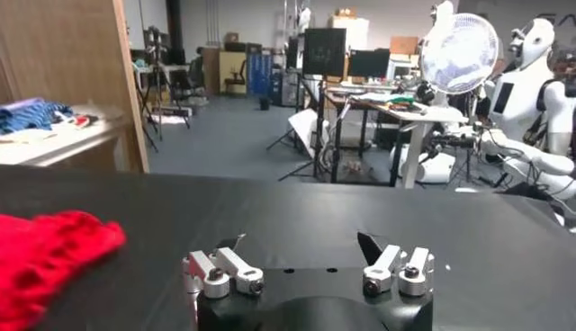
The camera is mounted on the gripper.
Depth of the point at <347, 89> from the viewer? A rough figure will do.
2.7 m
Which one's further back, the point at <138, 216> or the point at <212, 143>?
The point at <212, 143>
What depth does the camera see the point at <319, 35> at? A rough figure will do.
2.1 m
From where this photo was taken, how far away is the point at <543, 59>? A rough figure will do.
1.5 m
